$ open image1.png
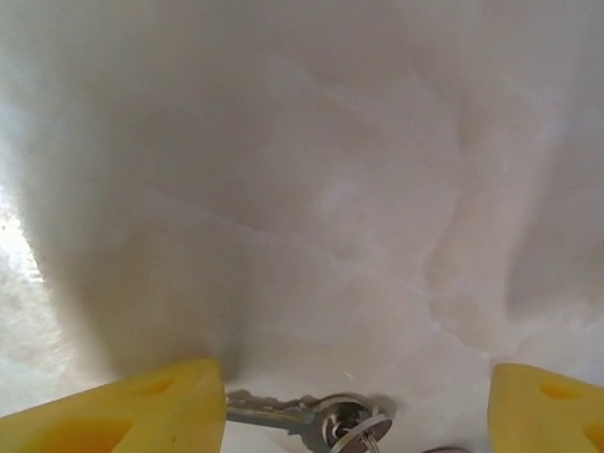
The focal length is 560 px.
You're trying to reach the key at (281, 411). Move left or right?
left
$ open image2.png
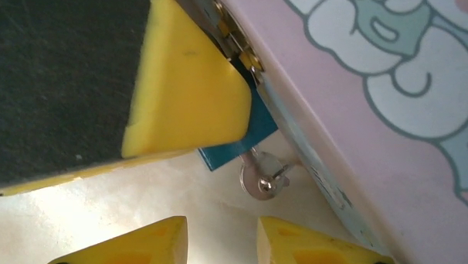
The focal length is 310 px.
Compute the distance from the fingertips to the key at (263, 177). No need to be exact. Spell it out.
four centimetres
